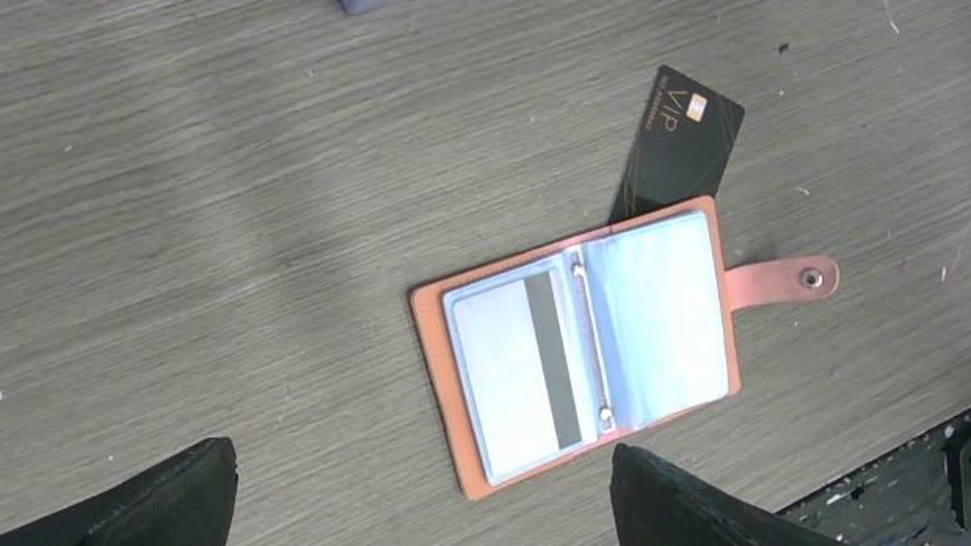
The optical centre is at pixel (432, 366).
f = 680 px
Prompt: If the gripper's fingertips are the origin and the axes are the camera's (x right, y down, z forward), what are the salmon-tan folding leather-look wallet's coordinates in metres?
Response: (0.071, -0.034, 0.167)

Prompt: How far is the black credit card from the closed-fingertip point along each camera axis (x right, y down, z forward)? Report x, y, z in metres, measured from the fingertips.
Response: (0.125, -0.136, 0.170)

